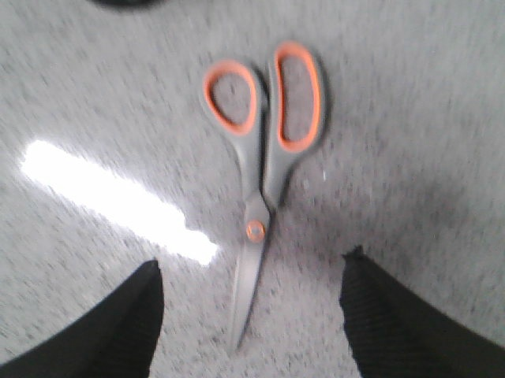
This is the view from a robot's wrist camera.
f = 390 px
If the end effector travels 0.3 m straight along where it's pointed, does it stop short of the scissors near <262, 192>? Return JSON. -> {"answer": false}
